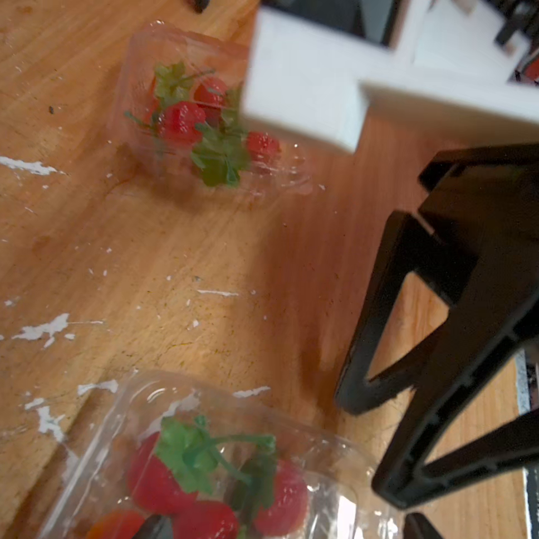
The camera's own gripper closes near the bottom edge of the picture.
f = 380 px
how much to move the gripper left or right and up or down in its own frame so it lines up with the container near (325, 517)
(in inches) right by 0.6 / down by 1.9
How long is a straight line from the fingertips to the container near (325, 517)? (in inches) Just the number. 2.6
